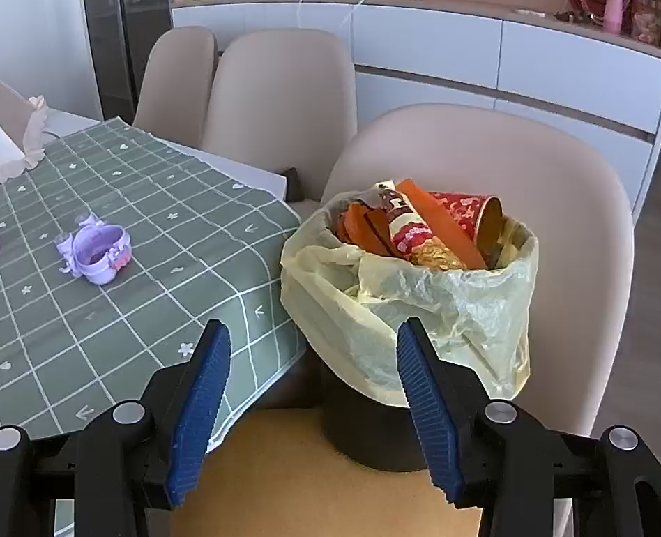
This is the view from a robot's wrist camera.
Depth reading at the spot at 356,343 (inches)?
Approximately 13.0in
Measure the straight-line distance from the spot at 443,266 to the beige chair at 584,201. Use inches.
Approximately 8.7in
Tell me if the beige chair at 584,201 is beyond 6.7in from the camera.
Yes
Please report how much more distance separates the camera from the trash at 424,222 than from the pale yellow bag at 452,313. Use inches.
Approximately 2.8in
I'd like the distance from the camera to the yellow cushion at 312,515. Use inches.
Approximately 16.5in
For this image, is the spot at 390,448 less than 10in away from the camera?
No
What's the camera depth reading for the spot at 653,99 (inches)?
Approximately 28.1in
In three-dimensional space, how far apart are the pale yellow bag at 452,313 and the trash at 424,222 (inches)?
Approximately 4.1in
